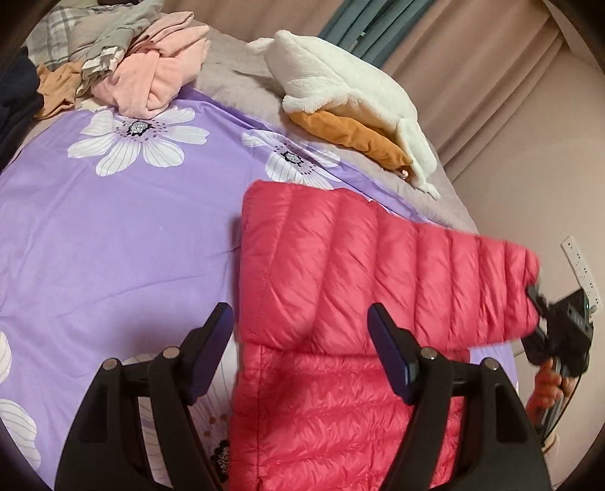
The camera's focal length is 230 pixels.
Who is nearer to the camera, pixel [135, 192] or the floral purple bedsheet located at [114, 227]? Looks like the floral purple bedsheet located at [114, 227].
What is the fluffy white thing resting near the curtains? It looks like a soft white plush toy or cushion.
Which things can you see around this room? Bed, floral sheet, red puffer garment, clothes pile, white plush item, curtains, grippers, hand, wall socket strip
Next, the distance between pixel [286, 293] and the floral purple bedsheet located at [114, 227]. That's roughly 20.1 cm.
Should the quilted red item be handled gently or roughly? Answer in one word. Gently
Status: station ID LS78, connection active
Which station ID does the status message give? Station ID LS78
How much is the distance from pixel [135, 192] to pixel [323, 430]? My estimate is 32.9 cm.
